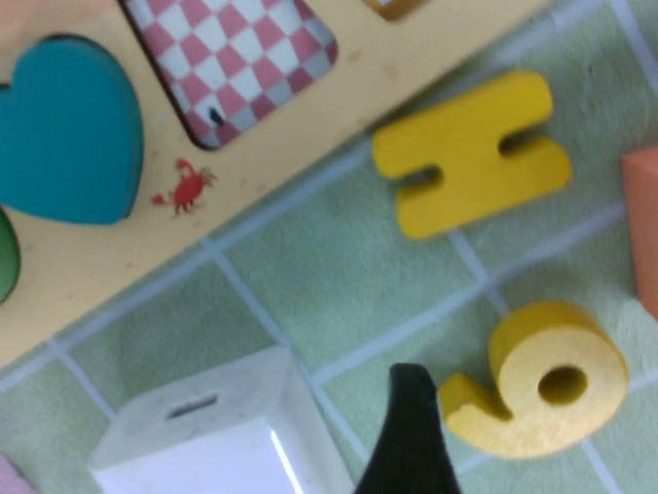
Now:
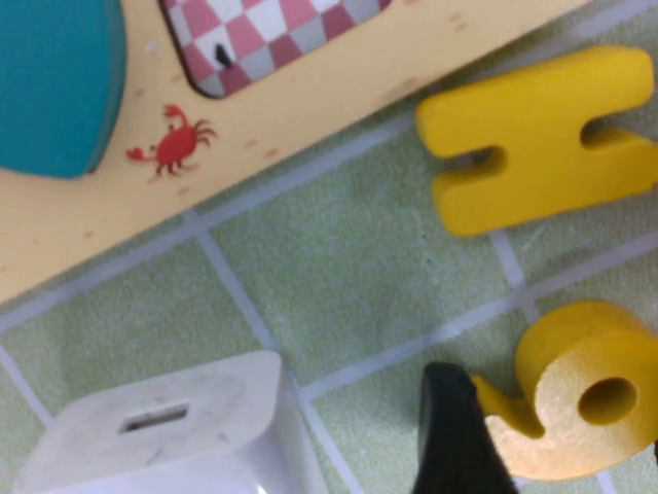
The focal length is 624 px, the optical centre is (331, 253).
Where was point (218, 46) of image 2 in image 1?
[211, 109]
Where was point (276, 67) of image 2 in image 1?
[257, 120]
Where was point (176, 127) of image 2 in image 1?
[185, 175]
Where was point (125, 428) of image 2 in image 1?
[171, 415]
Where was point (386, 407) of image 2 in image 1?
[384, 386]
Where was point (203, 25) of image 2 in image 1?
[197, 94]
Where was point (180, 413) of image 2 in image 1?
[212, 400]
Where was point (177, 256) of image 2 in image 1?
[200, 275]
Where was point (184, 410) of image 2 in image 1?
[215, 398]
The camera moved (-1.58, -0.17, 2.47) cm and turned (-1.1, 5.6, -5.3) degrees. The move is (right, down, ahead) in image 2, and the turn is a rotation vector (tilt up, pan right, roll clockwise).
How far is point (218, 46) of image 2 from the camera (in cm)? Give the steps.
Same point in image 1: (211, 109)
Lens distortion: small
With the camera's turn undone = (211, 109) rotated by (1.1, -5.6, 5.3) degrees = (161, 79)
Shift in x = 161 - 218 = -57 px
Pixels from centre = 161 - 331 = -170 px
Depth = (focal length · move right - pixels from centre · move ahead) / shift = (624 · (-1.58) - (-170) · 2.47) / (-57) = (-985.92 - (-419.9)) / (-57) = -566.02 / (-57) = 9.9 cm
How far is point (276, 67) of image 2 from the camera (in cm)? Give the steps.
Same point in image 1: (257, 120)
Lens distortion: small
With the camera's turn undone = (257, 120) rotated by (1.1, -5.6, 5.3) degrees = (207, 96)
Shift in x = 207 - 276 = -69 px
Pixels from centre = 207 - 331 = -124 px
Depth = (focal length · move right - pixels from centre · move ahead) / shift = (624 · (-1.58) - (-124) · 2.47) / (-69) = (-985.92 - (-306.28)) / (-69) = -679.64 / (-69) = 9.8 cm
